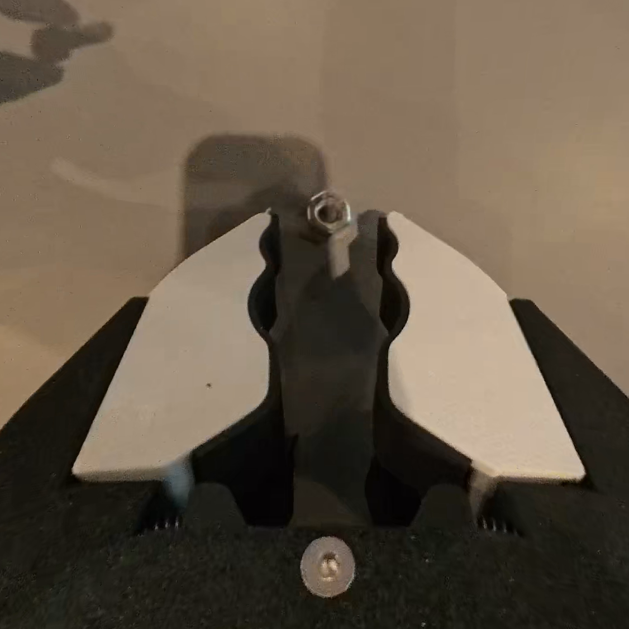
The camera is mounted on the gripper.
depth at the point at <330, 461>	14.2 centimetres
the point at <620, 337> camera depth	14.7 centimetres
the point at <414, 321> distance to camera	8.7 centimetres
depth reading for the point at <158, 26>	15.4 centimetres
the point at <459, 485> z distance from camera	6.7 centimetres
